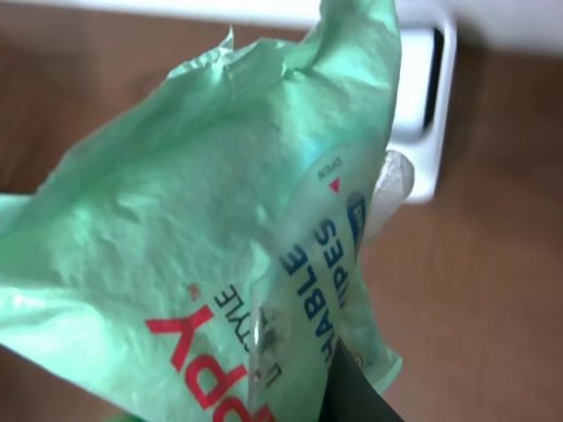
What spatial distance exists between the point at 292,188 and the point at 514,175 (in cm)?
28.2

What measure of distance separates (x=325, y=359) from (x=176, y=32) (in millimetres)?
459

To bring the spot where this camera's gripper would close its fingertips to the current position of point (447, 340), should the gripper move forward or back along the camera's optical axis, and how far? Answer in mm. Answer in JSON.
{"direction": "forward", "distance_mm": 187}

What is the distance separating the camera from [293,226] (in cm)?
7.2

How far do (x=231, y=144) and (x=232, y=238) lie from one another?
20mm

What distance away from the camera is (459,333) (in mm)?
281

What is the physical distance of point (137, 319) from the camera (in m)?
0.059

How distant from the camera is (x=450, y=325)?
0.930ft

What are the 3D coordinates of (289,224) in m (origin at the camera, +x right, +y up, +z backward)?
(0.001, -0.003, -0.072)

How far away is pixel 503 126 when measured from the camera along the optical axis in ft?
1.002

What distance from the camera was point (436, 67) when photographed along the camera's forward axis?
0.247 m

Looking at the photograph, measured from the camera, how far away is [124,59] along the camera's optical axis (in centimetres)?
45.5

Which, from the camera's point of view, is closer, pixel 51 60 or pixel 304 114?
pixel 304 114

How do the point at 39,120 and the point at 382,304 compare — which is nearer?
the point at 382,304

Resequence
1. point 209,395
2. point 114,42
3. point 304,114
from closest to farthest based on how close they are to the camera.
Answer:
point 209,395 < point 304,114 < point 114,42

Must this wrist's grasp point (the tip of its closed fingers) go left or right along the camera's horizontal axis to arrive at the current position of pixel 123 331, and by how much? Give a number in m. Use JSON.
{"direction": "left", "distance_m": 0.021}

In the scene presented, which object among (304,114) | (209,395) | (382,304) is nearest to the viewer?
(209,395)

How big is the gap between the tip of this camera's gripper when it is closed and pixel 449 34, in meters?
0.240

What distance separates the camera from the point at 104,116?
1.450 feet

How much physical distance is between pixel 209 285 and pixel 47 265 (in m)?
0.027

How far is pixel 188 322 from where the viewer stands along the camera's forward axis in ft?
0.199

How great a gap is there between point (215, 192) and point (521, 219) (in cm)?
28.7

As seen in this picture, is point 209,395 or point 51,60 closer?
point 209,395

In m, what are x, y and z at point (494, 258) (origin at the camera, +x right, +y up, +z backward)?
(0.157, -0.035, -0.285)

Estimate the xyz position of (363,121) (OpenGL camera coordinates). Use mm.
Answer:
(17, 19, -81)

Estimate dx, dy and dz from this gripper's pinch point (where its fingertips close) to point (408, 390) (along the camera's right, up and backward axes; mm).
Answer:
(97, -97, -186)

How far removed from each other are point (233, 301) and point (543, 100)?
0.333 m
